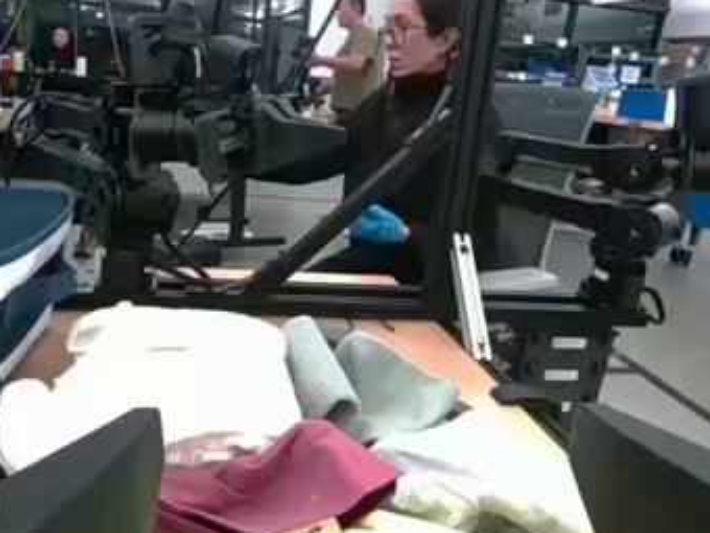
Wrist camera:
Query: Please estimate how far point (237, 398) lies from point (24, 525). Use cm. Number only.
Result: 33.6
Query: Point (706, 517) or point (214, 383), which one's closer?
Result: point (706, 517)
Query: Length of the straight line joining point (706, 517) and point (228, 327) in cm? Number only.
Result: 43.4
Query: Estimate the camera's range to point (24, 525). Use cm. Number only.
Result: 6.3
